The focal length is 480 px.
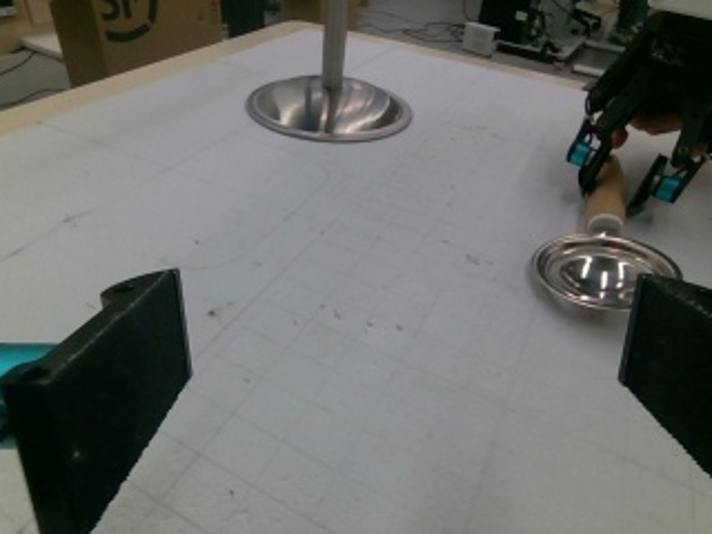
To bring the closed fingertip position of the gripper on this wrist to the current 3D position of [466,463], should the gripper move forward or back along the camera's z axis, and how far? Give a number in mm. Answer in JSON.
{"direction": "forward", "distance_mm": 68}

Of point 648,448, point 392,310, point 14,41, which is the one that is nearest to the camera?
point 648,448

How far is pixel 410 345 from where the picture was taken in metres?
0.224

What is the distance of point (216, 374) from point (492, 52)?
10.954 ft

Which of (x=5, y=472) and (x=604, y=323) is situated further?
(x=604, y=323)

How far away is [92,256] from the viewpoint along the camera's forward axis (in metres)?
0.253

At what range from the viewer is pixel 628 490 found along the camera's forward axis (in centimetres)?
17.8

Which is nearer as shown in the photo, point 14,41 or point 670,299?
point 670,299

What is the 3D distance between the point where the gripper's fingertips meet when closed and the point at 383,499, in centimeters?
9.2

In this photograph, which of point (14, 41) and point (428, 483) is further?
point (14, 41)

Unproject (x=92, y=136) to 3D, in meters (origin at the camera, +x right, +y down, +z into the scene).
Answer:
(-0.196, -0.097, 0.357)

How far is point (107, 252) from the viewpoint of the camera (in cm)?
25.7

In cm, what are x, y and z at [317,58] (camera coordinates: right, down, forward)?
(-4.4, -23.8, 55.2)

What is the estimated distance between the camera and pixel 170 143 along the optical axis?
0.360 meters

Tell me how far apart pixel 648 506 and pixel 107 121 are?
0.417 metres

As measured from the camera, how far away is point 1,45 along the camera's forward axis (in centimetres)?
220.5

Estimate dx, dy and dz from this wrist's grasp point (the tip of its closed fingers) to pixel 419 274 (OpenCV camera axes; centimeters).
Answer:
(2.5, -0.3, 15.2)

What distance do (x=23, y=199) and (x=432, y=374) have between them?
0.855 ft

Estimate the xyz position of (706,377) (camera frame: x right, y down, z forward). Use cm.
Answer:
(5.5, 1.7, 7.6)

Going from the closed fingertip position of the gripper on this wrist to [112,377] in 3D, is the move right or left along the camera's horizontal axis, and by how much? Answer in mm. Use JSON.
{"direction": "left", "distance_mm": 45}

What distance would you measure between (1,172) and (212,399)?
0.236 meters

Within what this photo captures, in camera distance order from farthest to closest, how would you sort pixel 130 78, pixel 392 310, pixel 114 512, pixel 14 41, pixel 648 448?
pixel 14 41
pixel 130 78
pixel 392 310
pixel 648 448
pixel 114 512

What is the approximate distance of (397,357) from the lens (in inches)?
8.63

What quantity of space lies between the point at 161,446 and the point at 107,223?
15.3cm

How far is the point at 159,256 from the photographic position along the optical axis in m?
0.258

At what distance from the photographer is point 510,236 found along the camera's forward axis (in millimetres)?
302

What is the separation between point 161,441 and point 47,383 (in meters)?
0.135
